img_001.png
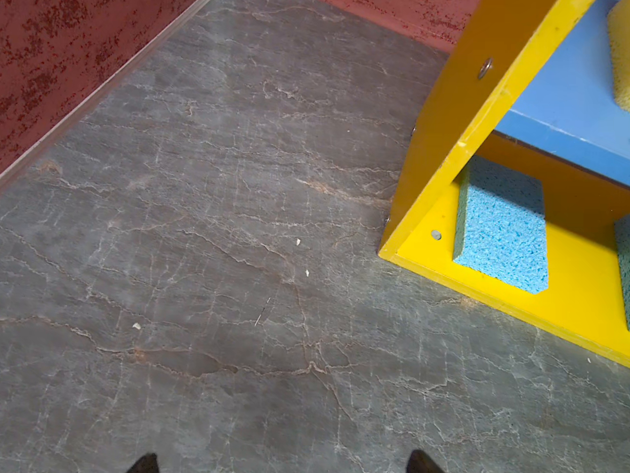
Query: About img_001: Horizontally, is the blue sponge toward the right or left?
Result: right
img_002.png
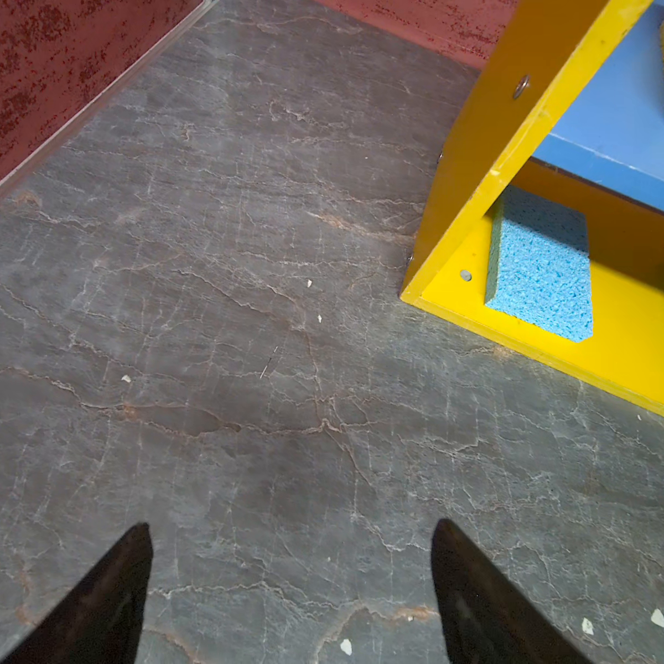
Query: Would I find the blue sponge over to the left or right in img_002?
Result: right
